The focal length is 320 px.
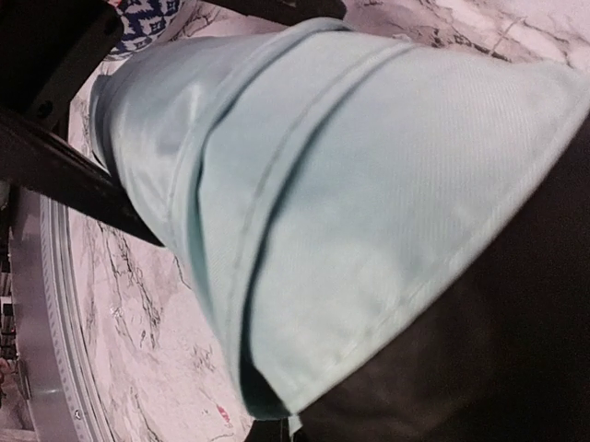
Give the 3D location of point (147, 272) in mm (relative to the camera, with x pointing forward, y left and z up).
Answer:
(162, 77, -29)

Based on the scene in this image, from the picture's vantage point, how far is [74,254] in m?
0.241

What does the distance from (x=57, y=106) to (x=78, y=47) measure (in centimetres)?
2.4

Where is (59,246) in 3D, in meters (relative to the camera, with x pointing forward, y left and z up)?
(0.276, 0.241, -0.029)

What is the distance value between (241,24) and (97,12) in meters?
0.084

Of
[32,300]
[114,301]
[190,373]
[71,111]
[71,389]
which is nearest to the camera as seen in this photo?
[190,373]

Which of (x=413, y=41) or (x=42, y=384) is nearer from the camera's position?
(x=413, y=41)

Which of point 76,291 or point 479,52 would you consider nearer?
point 479,52

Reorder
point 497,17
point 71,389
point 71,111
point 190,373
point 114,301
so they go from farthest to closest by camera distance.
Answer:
point 71,111 → point 71,389 → point 114,301 → point 190,373 → point 497,17

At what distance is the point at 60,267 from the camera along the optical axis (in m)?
0.270

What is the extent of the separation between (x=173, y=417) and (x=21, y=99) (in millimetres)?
162

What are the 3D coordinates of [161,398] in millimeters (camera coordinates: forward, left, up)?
(146, 69, -98)

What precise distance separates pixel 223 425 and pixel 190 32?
222 millimetres

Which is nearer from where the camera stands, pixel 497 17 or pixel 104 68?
pixel 497 17

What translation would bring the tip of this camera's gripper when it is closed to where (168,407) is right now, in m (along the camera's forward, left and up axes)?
(0.049, 0.065, -0.049)

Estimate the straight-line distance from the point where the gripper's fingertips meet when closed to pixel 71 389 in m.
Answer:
0.293

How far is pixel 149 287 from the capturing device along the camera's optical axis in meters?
0.160

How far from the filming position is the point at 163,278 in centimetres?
15.3

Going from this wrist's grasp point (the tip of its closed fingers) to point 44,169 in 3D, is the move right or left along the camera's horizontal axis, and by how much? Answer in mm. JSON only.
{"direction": "left", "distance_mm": 50}

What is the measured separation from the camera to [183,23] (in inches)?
7.04

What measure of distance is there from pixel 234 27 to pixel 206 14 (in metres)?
0.039

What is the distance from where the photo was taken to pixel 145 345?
158 mm

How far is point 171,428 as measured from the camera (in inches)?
5.49

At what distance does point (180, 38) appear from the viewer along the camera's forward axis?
0.589 feet

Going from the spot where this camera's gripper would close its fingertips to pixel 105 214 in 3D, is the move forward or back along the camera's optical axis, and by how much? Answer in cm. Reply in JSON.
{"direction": "back", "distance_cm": 3.4}

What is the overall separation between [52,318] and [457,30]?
0.423 m

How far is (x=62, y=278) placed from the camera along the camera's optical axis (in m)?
0.263
